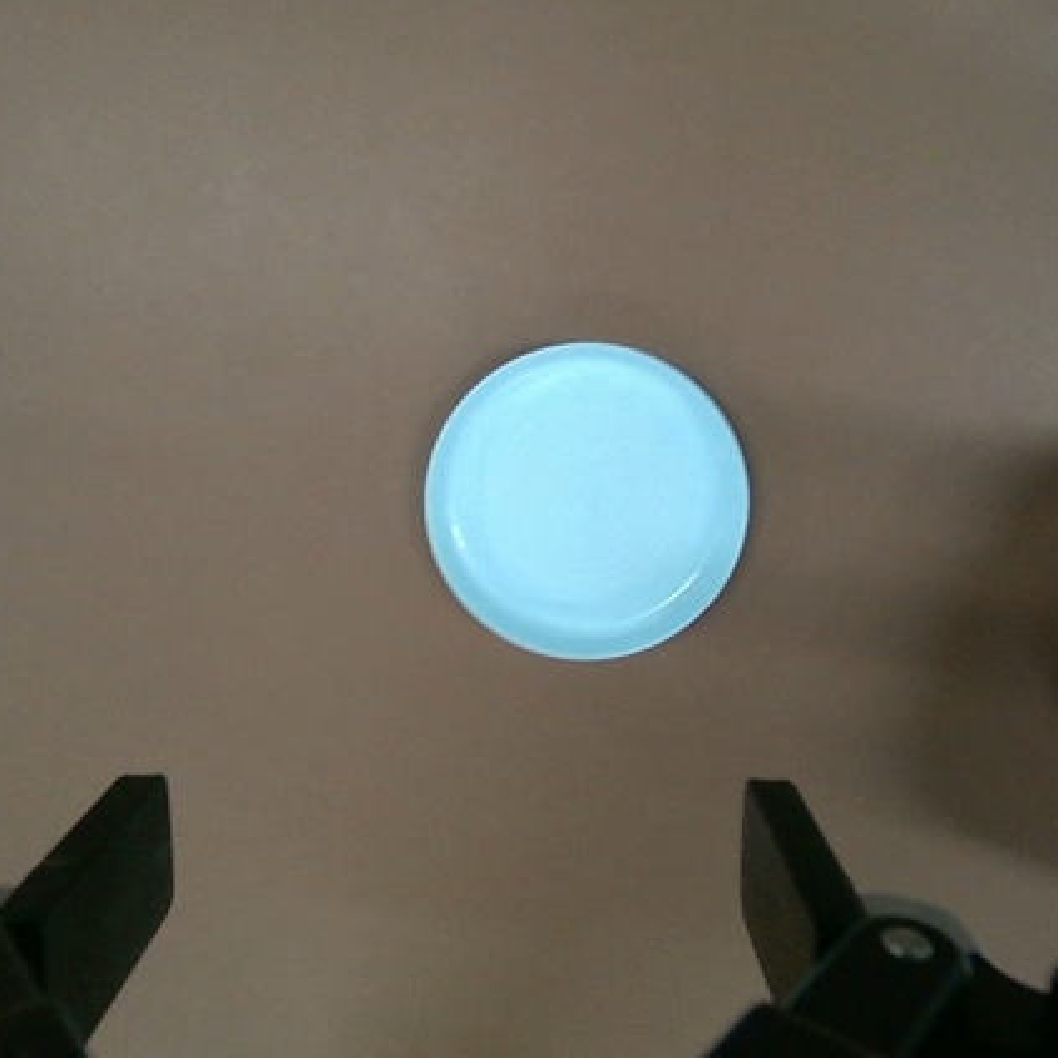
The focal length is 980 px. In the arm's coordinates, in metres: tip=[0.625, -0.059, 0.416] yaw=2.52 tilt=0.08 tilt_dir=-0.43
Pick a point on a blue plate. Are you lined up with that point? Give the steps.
Blue plate: at (590, 475)
Going straight down, the gripper lands at: (557, 499)
Error right in the image ≈ 0.020 m
Error up in the image ≈ 0.014 m
Image right, in the arm's axes = (cos(yaw), sin(yaw)) = (cos(2.52), sin(2.52)) = (-0.813, 0.582)
Image up, in the arm's axes = (-sin(yaw), cos(yaw)) = (-0.582, -0.813)
Move = error right × image right + error up × image up = 0.020 × (-0.813, 0.582) + 0.014 × (-0.582, -0.813) = (-0.024, 0.000) m
Goal = tip + move = (0.625, -0.059) + (-0.024, 0.000) = (0.601, -0.059) m
Distance to move = √((-0.024)² + 0.000²) = 0.024 m
Lined up (within 0.02 m)? 0.024 ≥ 0.02, so no
